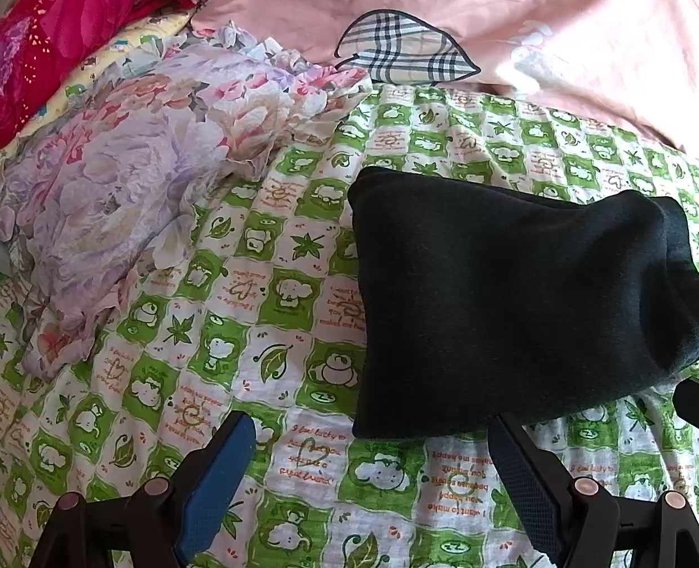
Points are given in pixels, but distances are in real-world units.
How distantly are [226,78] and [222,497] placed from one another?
0.39m

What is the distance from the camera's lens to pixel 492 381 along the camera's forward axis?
0.452 feet

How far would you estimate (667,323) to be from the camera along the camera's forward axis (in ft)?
0.44

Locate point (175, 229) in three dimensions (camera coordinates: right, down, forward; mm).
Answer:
(-152, -50, 273)

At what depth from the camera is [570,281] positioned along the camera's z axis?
157 millimetres

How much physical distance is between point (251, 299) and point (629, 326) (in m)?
0.24

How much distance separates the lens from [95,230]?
0.22 meters

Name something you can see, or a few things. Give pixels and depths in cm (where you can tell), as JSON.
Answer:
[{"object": "crumpled floral cloth", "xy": [121, 192], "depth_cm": 23.7}, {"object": "pink quilt", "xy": [575, 24]}, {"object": "green-and-white checked sheet", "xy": [289, 349], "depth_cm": 21.0}, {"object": "dark pants", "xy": [513, 304], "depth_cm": 15.7}]

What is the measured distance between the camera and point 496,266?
171mm

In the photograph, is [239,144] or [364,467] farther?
[239,144]

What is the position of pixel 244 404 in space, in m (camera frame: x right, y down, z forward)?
(-0.064, 0.070, 0.191)

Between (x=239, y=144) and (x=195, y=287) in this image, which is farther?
(x=239, y=144)

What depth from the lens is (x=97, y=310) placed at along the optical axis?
0.688ft

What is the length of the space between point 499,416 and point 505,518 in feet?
0.28

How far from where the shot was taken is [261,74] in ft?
1.10

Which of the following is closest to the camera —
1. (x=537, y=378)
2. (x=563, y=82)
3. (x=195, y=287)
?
(x=537, y=378)

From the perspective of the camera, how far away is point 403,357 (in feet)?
0.47

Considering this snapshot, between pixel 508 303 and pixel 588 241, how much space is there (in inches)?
2.81
